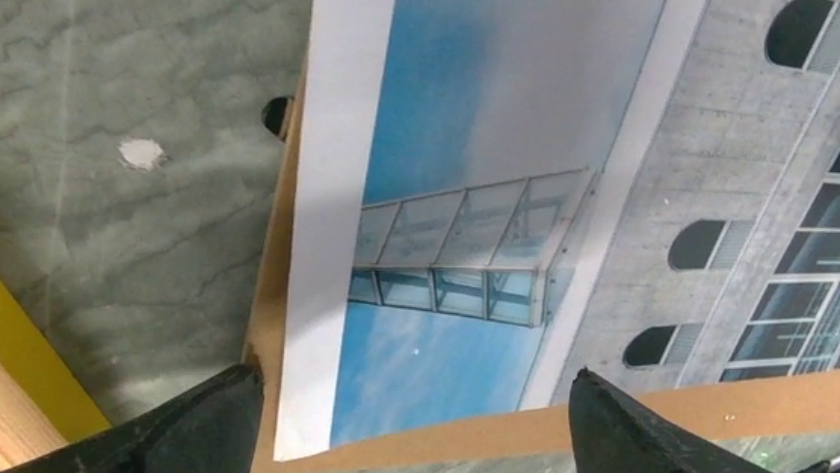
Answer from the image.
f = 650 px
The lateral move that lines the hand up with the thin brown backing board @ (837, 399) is 0.184 m to the right.
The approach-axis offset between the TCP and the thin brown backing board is 0.071 m.
